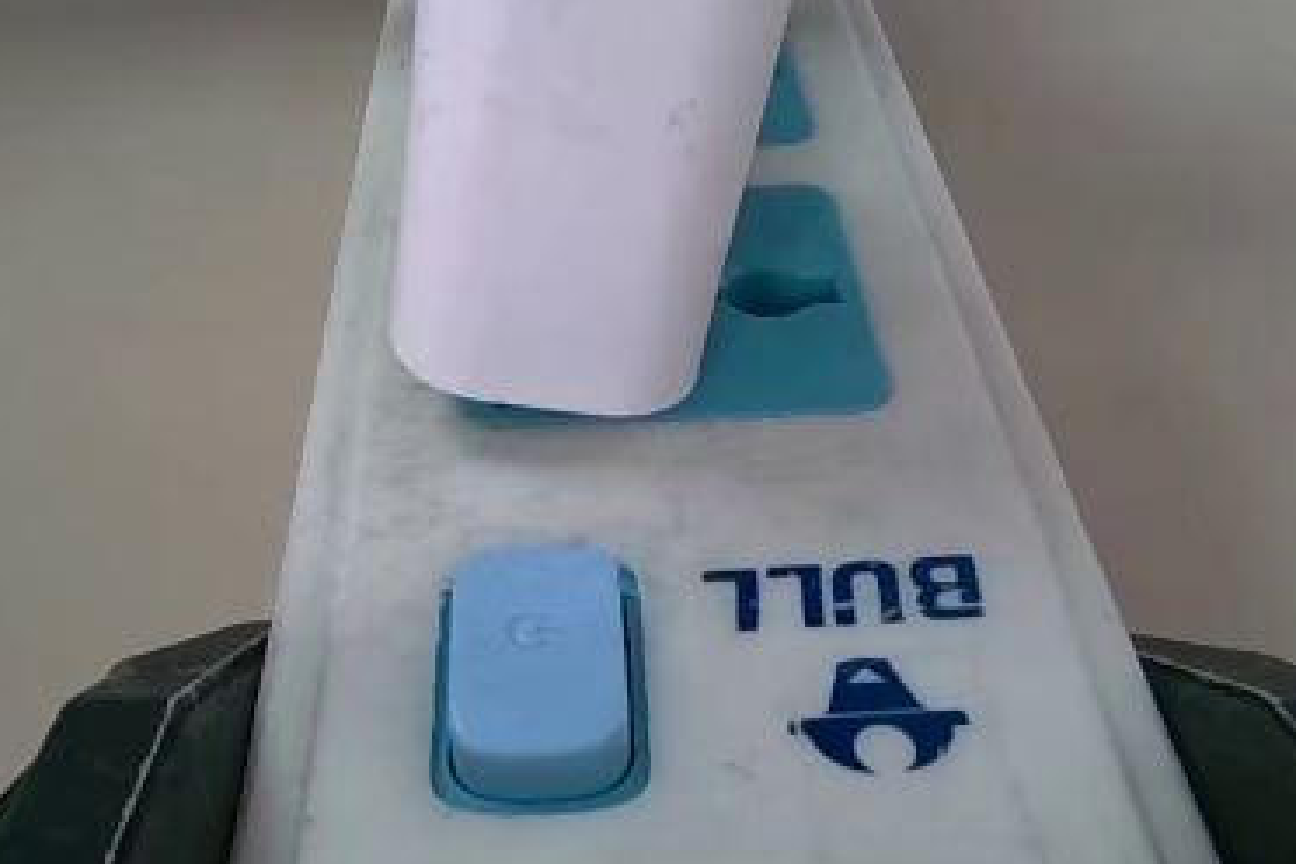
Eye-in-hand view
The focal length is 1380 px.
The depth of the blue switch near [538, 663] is 8.1 cm.
